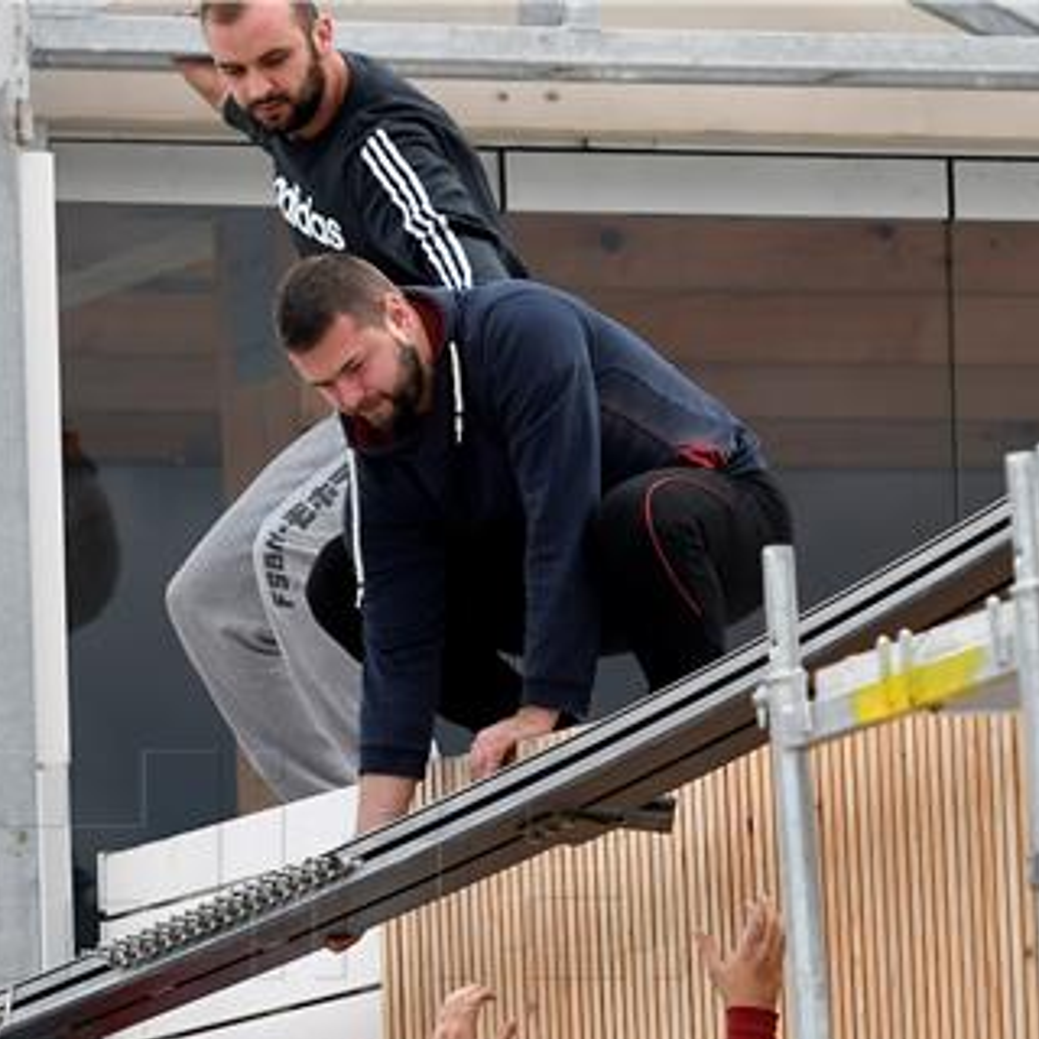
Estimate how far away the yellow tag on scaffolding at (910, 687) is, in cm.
1191.0
